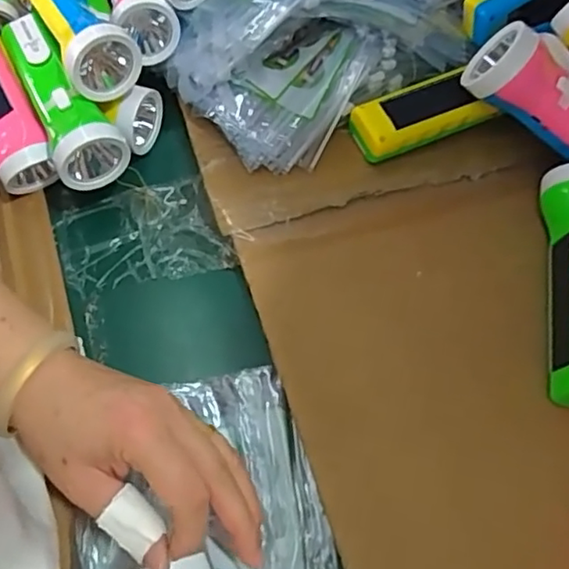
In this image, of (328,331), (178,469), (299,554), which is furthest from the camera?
(328,331)

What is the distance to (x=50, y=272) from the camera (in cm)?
46.1

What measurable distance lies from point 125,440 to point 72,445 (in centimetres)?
2.9

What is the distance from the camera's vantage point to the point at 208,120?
46.3 cm

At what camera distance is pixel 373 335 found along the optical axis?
1.458ft

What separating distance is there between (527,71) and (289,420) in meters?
0.281

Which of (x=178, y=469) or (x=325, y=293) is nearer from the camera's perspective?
(x=178, y=469)

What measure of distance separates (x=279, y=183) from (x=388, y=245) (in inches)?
3.64

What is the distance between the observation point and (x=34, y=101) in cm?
43.6

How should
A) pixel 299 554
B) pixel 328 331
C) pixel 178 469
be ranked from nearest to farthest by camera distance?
pixel 178 469
pixel 299 554
pixel 328 331

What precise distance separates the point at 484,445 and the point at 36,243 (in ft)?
1.164

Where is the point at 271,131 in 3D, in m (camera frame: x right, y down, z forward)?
(-0.011, -0.117, 0.459)

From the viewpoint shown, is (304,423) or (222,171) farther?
(222,171)

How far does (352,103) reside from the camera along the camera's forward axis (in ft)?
1.540

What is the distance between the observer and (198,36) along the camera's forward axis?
0.460m

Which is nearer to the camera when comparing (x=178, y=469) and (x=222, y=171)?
(x=178, y=469)

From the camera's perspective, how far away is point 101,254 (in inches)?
18.22

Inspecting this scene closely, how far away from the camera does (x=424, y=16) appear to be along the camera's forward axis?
48.0cm

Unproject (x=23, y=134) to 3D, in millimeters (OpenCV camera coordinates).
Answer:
(-204, -117, 444)

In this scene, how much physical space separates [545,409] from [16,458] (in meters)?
0.339

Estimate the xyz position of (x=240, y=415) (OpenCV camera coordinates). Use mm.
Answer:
(-30, 85, 404)

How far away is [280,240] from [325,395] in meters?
0.115

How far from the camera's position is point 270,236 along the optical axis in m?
0.455
